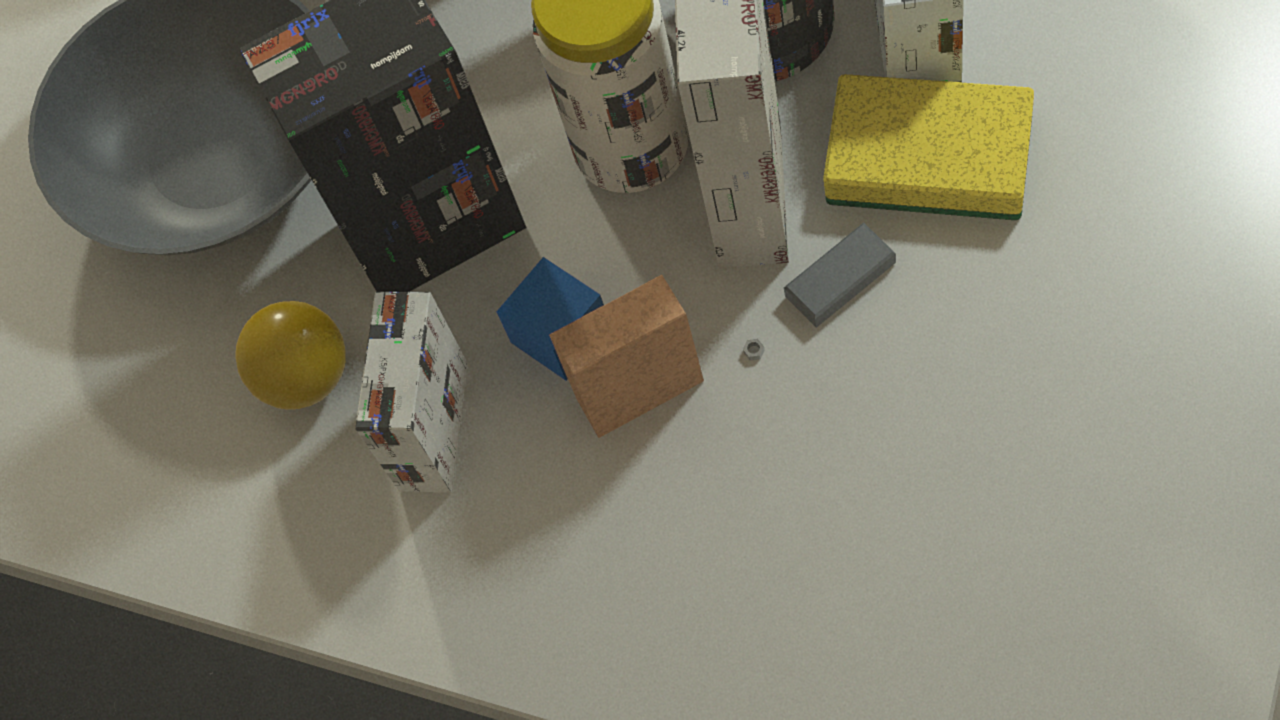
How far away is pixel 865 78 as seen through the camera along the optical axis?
106.1cm

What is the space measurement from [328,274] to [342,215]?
107 millimetres

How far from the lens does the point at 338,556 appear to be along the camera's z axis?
1.018 meters

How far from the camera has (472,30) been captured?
1.141 m

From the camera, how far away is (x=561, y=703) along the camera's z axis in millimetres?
970

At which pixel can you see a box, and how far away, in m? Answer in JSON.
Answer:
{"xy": [629, 356], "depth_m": 0.965}

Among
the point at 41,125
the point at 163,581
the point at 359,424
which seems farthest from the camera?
the point at 41,125

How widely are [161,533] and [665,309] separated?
0.974ft

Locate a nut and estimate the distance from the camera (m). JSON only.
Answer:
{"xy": [751, 344], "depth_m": 1.033}

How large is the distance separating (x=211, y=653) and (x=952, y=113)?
40.07 inches

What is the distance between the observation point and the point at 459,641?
99.0 centimetres

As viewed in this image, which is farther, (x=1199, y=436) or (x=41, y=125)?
(x=41, y=125)

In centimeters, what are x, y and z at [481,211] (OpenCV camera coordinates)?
(-8.3, -7.8, 104.6)

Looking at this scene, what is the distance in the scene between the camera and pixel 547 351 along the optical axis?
1016 millimetres

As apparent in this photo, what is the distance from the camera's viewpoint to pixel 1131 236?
3.383ft

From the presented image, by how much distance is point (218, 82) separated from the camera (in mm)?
1144

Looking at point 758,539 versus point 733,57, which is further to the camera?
point 758,539

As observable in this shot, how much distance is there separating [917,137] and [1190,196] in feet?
0.476

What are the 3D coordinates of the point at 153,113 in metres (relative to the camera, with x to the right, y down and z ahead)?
(-0.280, -0.142, 1.142)
